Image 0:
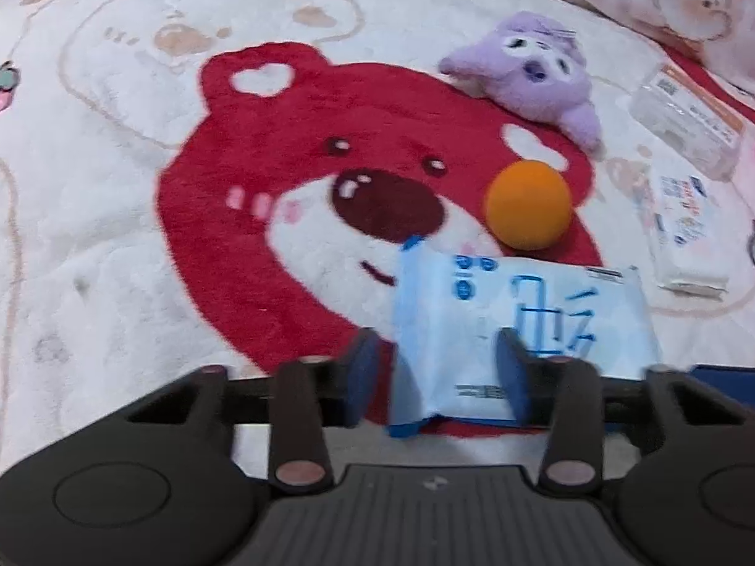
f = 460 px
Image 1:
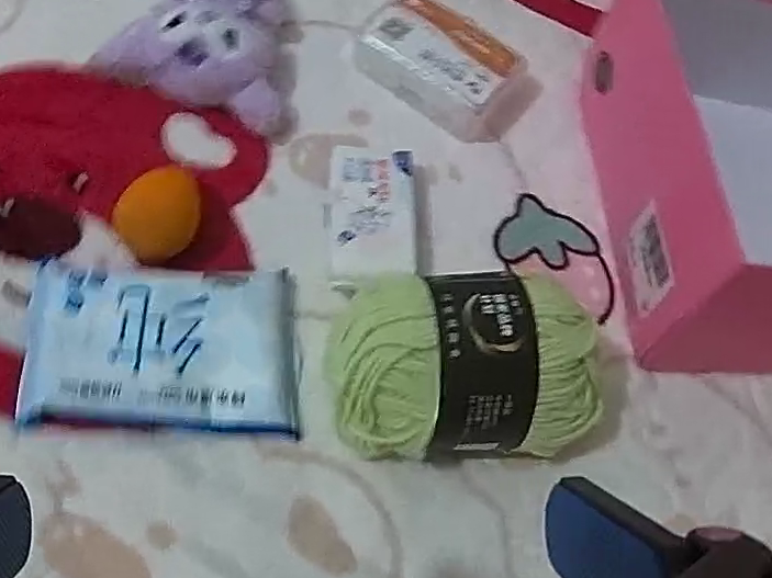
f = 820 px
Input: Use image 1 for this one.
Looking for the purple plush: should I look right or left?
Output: left
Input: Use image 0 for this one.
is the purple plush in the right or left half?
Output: right
